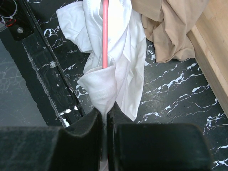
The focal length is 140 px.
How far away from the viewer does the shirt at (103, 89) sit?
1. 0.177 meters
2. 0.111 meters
2.
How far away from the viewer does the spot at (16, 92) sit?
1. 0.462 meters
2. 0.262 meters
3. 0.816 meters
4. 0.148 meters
1.
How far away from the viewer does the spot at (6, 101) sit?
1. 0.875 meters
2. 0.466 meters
2.
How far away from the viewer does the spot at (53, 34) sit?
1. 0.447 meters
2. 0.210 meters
1.
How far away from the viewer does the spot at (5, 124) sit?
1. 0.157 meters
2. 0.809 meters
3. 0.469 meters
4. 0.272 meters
3.
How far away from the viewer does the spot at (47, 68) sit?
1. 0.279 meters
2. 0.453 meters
2.
